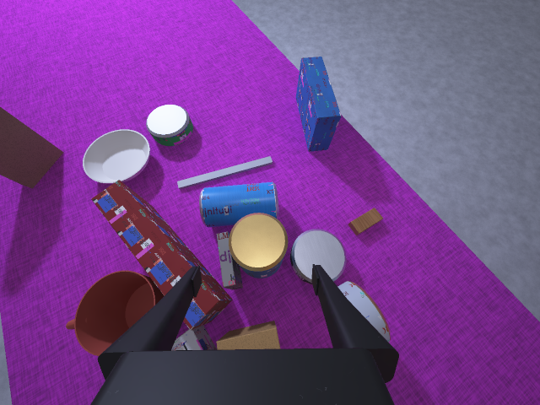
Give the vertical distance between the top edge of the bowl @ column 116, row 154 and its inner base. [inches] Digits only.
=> 0.9
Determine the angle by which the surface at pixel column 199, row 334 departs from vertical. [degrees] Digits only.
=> 1
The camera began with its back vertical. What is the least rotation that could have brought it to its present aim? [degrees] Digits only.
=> 67
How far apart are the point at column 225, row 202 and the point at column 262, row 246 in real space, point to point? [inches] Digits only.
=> 4.2
